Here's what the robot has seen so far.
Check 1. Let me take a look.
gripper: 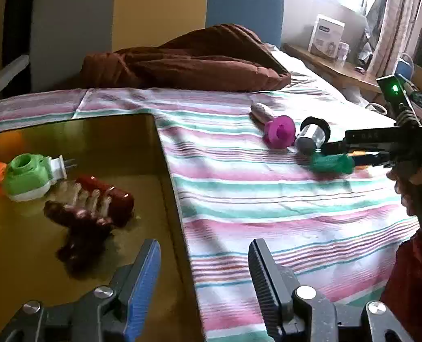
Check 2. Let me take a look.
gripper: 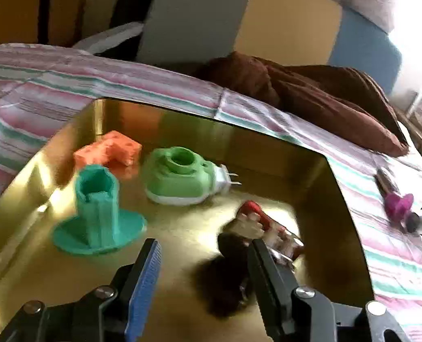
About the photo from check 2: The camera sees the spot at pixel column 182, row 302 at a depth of 163 mm.
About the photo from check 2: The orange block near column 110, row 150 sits 241 mm from the camera.
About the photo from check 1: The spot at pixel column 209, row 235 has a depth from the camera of 235 mm.
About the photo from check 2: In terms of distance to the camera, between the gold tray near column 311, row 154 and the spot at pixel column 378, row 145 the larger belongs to the spot at pixel column 378, row 145.
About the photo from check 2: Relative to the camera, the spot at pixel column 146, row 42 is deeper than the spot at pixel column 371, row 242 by 629 mm.
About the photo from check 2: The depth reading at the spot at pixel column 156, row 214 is 214 mm.
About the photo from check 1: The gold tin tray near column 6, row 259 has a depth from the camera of 171 mm.
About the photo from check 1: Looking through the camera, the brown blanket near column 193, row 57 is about 541 mm away.
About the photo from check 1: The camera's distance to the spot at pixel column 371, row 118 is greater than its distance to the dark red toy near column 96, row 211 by 456 mm.
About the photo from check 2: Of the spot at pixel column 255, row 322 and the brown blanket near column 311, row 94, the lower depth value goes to the spot at pixel column 255, row 322.
